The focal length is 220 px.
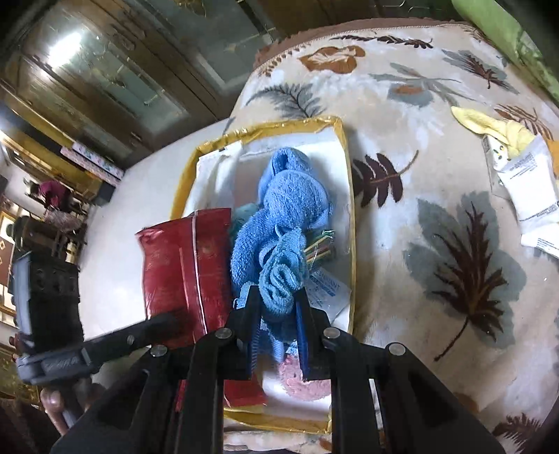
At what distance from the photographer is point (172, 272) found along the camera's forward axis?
14.4 centimetres

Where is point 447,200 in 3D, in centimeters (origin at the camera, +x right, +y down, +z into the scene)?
(15.9, -3.4, 15.3)

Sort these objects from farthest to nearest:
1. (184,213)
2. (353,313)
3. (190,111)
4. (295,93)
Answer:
(190,111)
(295,93)
(184,213)
(353,313)

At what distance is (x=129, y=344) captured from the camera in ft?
0.334

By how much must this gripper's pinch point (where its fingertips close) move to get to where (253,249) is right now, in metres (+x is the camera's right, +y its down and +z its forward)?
(-0.018, -0.027, 0.022)

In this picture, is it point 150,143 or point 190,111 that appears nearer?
point 190,111

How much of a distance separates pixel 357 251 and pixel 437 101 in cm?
21.6

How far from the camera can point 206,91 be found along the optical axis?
3.295 ft

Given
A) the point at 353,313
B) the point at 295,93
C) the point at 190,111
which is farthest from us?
the point at 190,111

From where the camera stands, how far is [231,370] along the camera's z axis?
0.206 ft

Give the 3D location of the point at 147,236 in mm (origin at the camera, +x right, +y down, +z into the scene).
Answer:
(-104, 0, 150)

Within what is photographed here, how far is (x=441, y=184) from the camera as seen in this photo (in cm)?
16.0

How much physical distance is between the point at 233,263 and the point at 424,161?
8.12 inches

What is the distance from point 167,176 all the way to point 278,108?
4.156 feet

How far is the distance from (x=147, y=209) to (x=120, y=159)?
111.5 cm

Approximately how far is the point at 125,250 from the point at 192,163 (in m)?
1.467

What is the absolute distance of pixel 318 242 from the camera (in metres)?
0.169

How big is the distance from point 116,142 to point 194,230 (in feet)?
7.147

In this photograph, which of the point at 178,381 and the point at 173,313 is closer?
the point at 178,381

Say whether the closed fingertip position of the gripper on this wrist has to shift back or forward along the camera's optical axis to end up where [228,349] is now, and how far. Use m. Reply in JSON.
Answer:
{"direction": "back", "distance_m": 0.058}

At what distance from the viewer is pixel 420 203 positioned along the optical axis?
16.5cm

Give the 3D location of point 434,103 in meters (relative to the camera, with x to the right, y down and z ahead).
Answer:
(0.187, -0.159, 0.168)

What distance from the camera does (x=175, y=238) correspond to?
149 millimetres

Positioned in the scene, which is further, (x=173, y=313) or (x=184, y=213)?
(x=184, y=213)

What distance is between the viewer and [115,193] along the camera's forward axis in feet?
6.101

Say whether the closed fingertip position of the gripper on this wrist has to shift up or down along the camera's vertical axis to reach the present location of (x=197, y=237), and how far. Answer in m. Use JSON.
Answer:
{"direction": "up", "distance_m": 0.036}

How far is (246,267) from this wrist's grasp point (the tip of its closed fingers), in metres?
0.032
